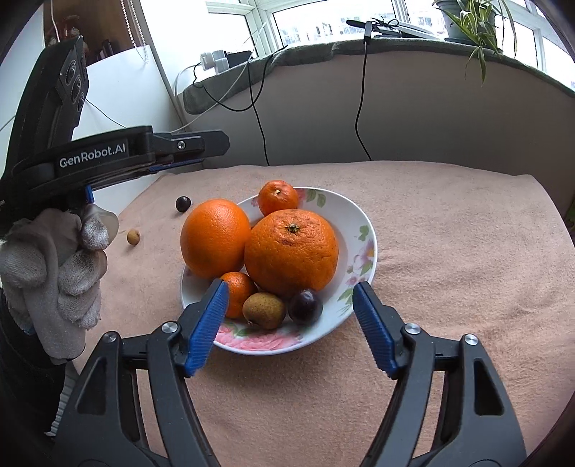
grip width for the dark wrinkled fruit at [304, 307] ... 0.023 meters
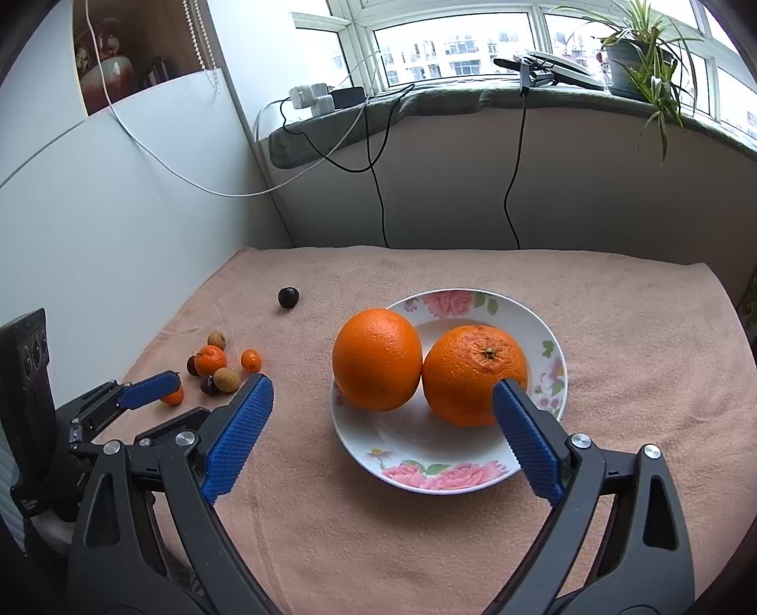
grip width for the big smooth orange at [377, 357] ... 0.062 meters
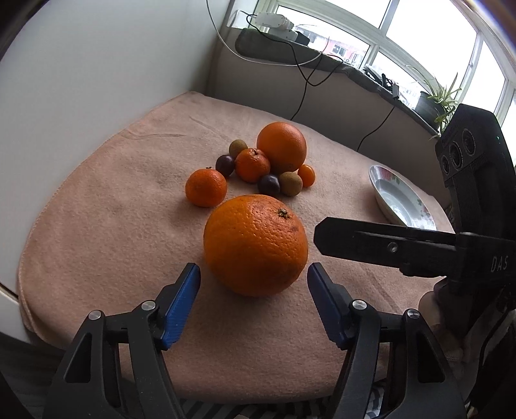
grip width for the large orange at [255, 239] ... 0.065 meters
